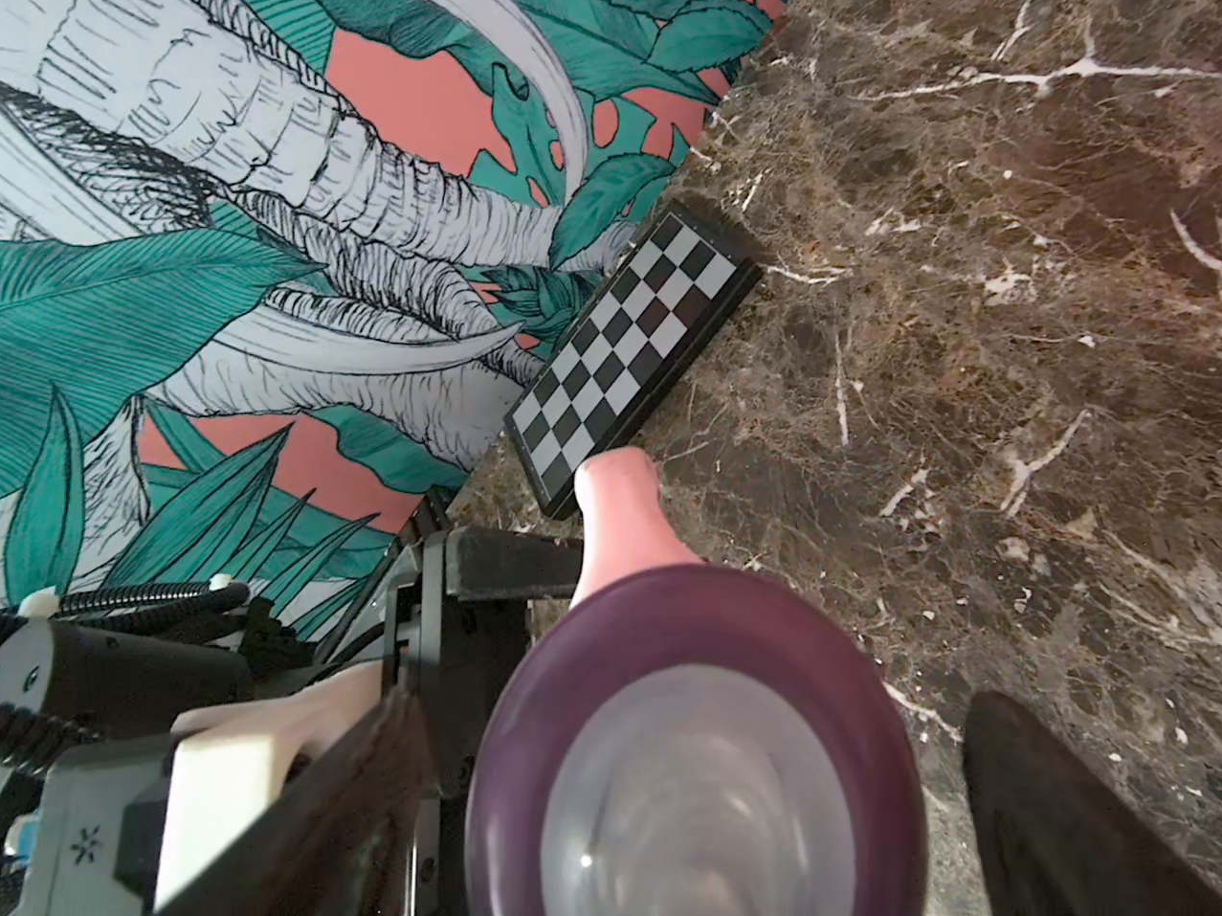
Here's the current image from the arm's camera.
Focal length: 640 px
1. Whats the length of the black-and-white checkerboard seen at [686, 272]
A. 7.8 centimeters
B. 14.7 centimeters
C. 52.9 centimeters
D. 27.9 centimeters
D.
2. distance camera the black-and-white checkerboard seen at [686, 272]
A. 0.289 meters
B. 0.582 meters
B.
